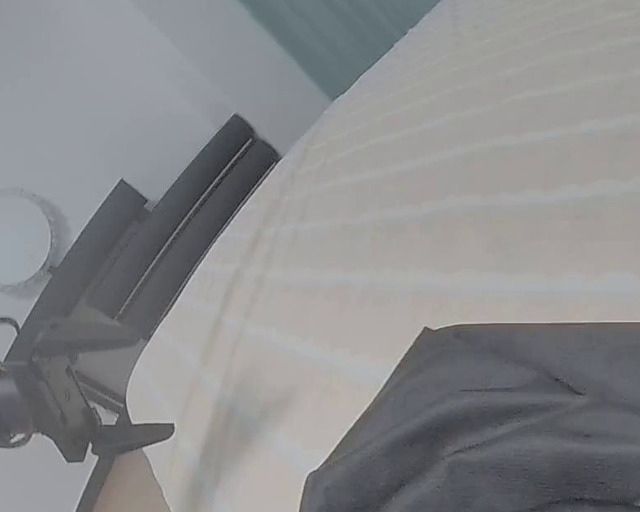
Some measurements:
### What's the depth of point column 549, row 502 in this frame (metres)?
~0.122 m.

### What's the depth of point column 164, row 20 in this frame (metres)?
~2.273 m.

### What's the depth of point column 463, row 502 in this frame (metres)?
~0.145 m.

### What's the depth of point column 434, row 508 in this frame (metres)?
~0.151 m.

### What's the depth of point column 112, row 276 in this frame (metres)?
~2.167 m.

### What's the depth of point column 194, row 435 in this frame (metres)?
~0.472 m.

